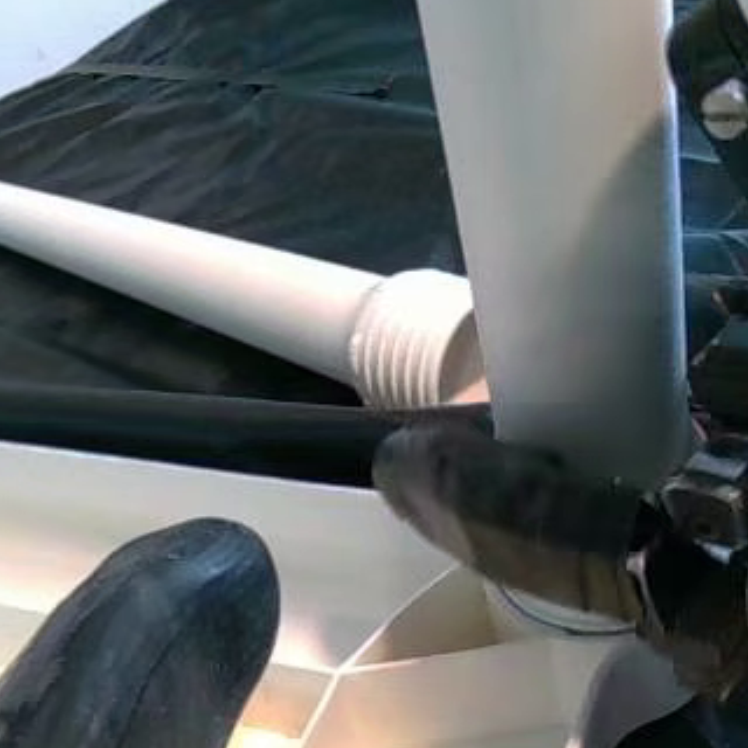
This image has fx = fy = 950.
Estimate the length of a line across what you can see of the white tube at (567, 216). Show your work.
Actual size ~ 3.2 cm
Edges: (458, 221), (678, 212)
Apparent size = sqrt((678 - 458)**2 + (221 - 212)**2) = 220 px
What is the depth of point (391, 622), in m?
0.183
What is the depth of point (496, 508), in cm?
14.5
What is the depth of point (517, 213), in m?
0.133
